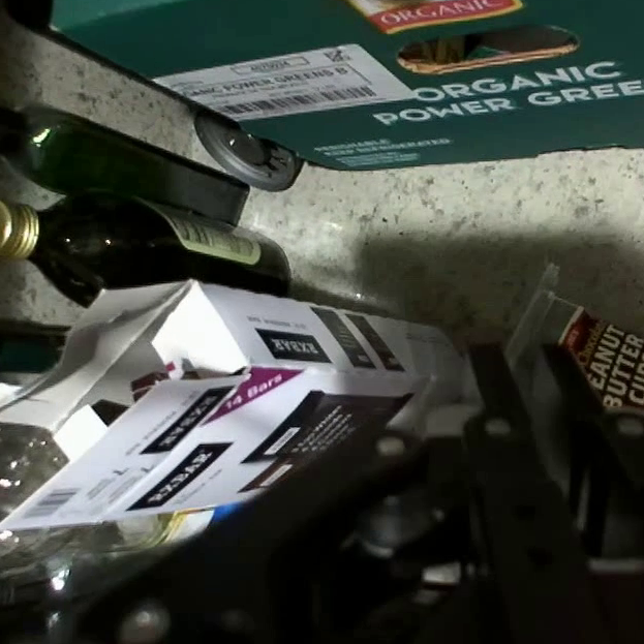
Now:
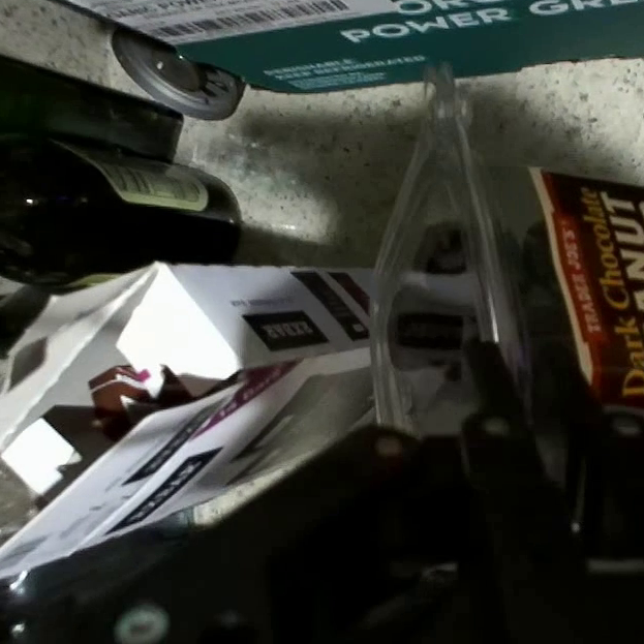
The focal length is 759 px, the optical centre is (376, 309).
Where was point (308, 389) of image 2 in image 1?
[311, 403]
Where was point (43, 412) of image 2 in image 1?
[92, 403]
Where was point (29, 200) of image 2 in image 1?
[107, 240]
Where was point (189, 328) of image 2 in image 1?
[209, 332]
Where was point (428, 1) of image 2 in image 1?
[440, 90]
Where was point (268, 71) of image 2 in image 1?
[317, 148]
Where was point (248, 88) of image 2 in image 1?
[305, 164]
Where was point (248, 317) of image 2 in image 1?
[260, 331]
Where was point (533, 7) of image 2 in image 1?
[531, 98]
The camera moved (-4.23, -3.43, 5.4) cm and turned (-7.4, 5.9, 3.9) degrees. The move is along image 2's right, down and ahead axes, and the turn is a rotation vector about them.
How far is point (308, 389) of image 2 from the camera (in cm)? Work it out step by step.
Match in image 1: (311, 403)
Lens distortion: small
Corrected for the turn = (311, 403) rotated by (7.4, -5.9, -3.9) degrees = (235, 312)
Disparity in y = 312 - 389 = -77 px
Pixels from centre = 312 - 309 = 3 px
Depth = (focal length × move down - pixels from centre × move ahead) / disparity = (759 × (-3.43) - 3 × 5.4) / (-77) = (-2603.37 - 16.2) / (-77) = -2619.57 / (-77) = 34.0 cm
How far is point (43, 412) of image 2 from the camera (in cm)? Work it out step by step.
Match in image 1: (92, 403)
Lens distortion: small
Corrected for the turn = (92, 403) rotated by (7.4, -5.9, -3.9) degrees = (6, 329)
Disparity in y = 329 - 412 = -83 px
Pixels from centre = 329 - 309 = 20 px
Depth = (focal length × move down - pixels from centre × move ahead) / disparity = (759 × (-3.43) - 20 × 5.4) / (-83) = (-2603.37 - 108) / (-83) = -2711.37 / (-83) = 32.7 cm
